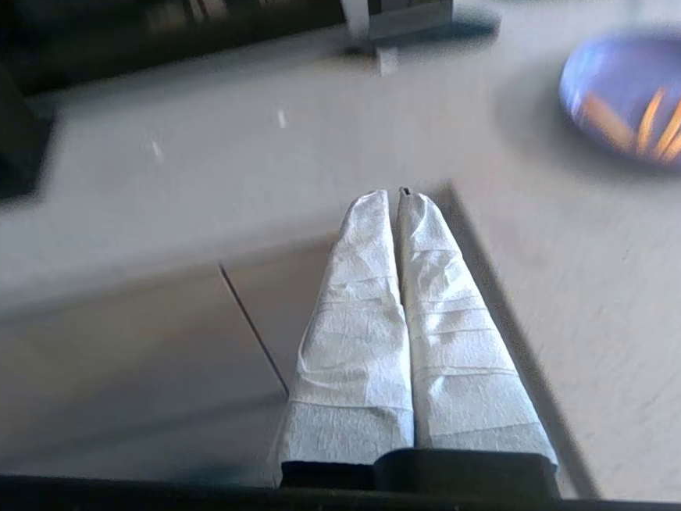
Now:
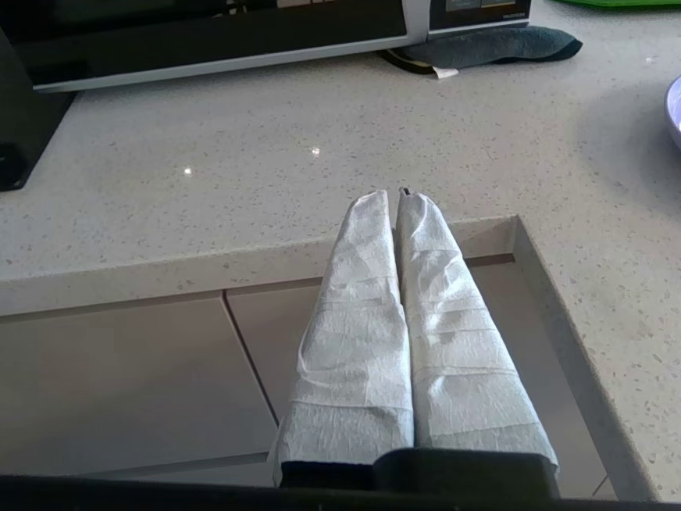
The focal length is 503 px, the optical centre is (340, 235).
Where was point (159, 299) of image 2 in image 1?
[170, 274]
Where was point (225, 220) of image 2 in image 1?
[216, 205]
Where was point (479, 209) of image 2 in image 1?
[419, 175]
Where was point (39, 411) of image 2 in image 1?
[71, 379]
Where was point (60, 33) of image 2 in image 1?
[43, 50]
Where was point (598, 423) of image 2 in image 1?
[510, 328]
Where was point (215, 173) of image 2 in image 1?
[200, 164]
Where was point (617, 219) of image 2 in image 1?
[524, 177]
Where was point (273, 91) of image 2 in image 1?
[238, 85]
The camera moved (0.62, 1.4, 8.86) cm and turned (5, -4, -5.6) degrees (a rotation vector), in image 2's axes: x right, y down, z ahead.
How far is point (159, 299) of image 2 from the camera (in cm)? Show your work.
Same point in image 1: (170, 274)
Lens distortion: small
Without the rotation = (170, 274) rotated by (-5, 4, 5.6) degrees = (202, 302)
Disparity in x = 202 - 159 = 43 px
Pixels from centre = 202 - 340 = -138 px
Depth = (focal length * move right - pixels from centre * move ahead) / disparity = (503 * 0.62 - (-138) * 8.86) / 43 = (311.86 - (-1222.68)) / 43 = 1534.54 / 43 = 35.7 cm
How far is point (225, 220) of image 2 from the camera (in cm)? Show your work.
Same point in image 1: (216, 205)
Lens distortion: small
Without the rotation = (216, 205) rotated by (-5, 4, 5.6) degrees = (254, 239)
Disparity in x = 254 - 225 = 29 px
Pixels from centre = 254 - 340 = -86 px
Depth = (focal length * move right - pixels from centre * move ahead) / disparity = (503 * 0.62 - (-86) * 8.86) / 29 = (311.86 - (-761.96)) / 29 = 1073.82 / 29 = 37.0 cm
